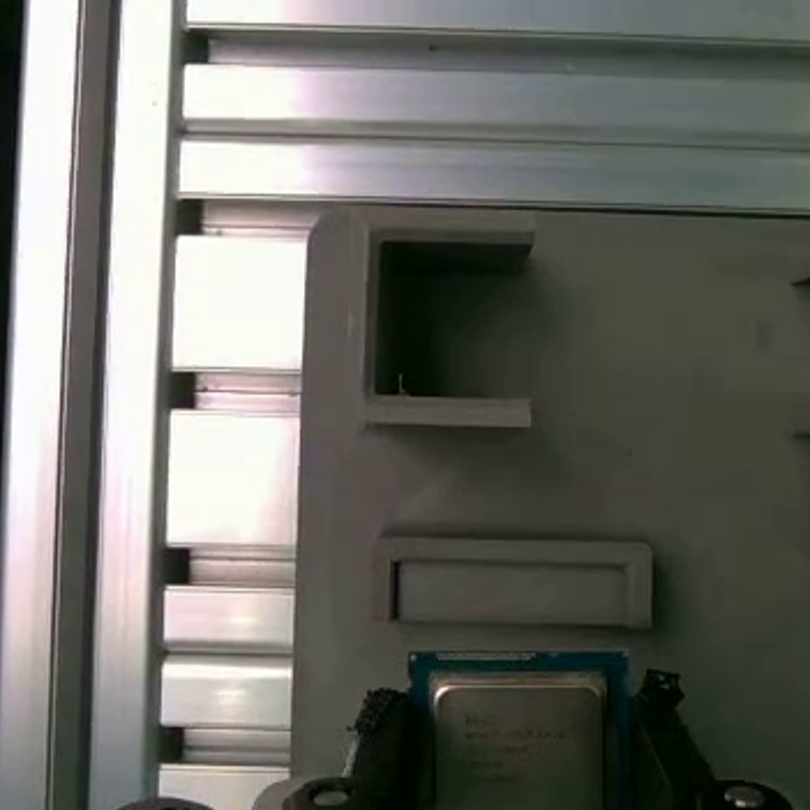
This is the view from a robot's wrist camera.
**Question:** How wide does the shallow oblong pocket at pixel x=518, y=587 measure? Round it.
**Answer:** 0.02 m

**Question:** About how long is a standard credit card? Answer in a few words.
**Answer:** About 8.6 centimetres

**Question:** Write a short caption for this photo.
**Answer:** Gripper holding a computer chip

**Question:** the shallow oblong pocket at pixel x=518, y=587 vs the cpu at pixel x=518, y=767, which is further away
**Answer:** the shallow oblong pocket

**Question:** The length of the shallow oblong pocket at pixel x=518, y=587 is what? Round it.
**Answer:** 0.06 m

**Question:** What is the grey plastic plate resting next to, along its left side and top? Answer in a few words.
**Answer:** Silver metal rails

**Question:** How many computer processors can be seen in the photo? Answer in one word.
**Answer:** One

